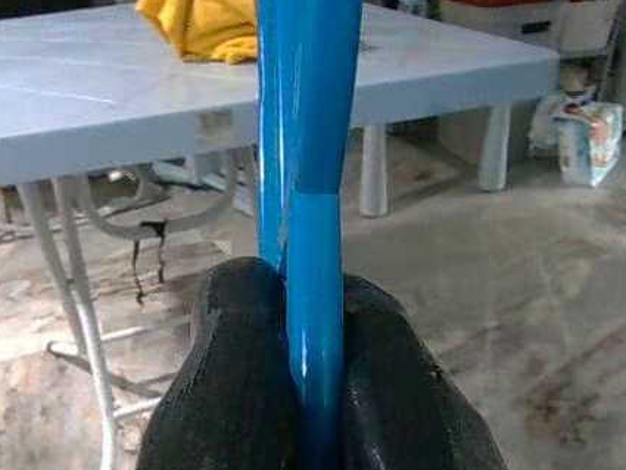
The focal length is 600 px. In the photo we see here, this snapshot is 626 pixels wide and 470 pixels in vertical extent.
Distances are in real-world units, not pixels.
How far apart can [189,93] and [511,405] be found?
91.2 cm

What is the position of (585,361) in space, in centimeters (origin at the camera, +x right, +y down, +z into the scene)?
(55.0, 25.7, 126.2)

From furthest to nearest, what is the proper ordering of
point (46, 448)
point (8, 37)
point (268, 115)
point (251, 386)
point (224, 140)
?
point (46, 448) → point (8, 37) → point (224, 140) → point (268, 115) → point (251, 386)

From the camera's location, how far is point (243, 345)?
2.67 inches

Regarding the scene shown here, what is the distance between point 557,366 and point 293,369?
4.275 ft

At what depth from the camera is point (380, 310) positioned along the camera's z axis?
78 millimetres

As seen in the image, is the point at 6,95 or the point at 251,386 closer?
the point at 251,386

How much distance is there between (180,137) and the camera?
0.491 metres

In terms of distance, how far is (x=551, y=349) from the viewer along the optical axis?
4.242 ft

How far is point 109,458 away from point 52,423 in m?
0.258

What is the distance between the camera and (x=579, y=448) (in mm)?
1070

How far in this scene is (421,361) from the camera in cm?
7.1

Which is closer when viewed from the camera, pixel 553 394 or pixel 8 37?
pixel 8 37

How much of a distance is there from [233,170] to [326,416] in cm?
96.1

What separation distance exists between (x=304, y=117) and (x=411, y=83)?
51.1cm

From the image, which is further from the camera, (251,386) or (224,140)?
(224,140)

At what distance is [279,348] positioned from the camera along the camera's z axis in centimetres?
6.9

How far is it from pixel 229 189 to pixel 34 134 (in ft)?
1.813

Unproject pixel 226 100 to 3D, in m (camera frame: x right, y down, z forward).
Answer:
(-0.072, -0.111, 0.498)

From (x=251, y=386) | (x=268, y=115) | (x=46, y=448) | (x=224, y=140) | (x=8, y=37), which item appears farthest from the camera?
(x=46, y=448)

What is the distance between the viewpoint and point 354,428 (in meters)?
0.062

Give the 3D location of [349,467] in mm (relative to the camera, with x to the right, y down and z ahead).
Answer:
(4, 24, 61)

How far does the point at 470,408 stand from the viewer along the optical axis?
6.8cm
